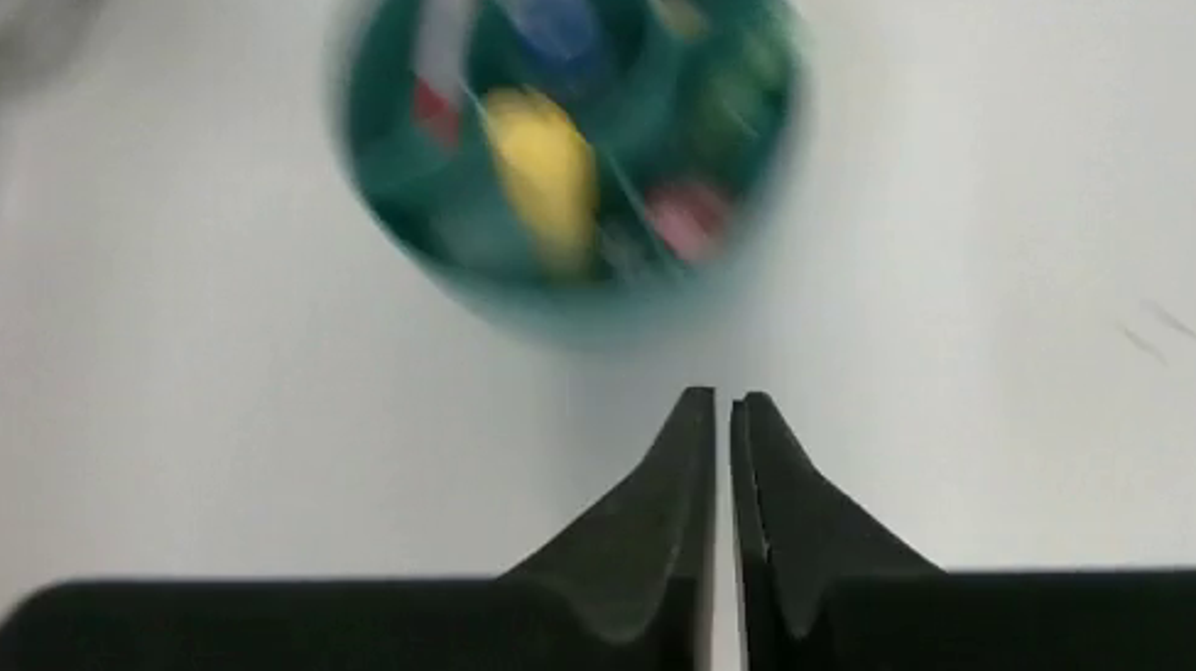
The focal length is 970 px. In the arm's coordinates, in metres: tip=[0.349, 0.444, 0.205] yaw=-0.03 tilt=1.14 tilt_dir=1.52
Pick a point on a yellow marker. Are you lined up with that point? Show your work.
Yellow marker: at (545, 167)
Going straight down, the gripper lands at: (703, 494)
Error right in the picture ≈ -0.043 m
Error up in the picture ≈ 0.076 m
Picture right, in the arm's axes = (cos(yaw), sin(yaw)) = (cos(-0.03), sin(-0.03)) = (1.000, -0.030)
Picture up, in the arm's axes = (-sin(yaw), cos(yaw)) = (0.030, 1.000)
Move = error right × picture right + error up × picture up = -0.043 × (1.000, -0.030) + 0.076 × (0.030, 1.000) = (-0.041, 0.077) m
Goal = tip + move = (0.349, 0.444) + (-0.041, 0.077) = (0.308, 0.521) m
Length of the move = √((-0.041)² + 0.077²) = 0.087 m
Lined up (within 0.02 m)? 0.087 ≥ 0.02, so no
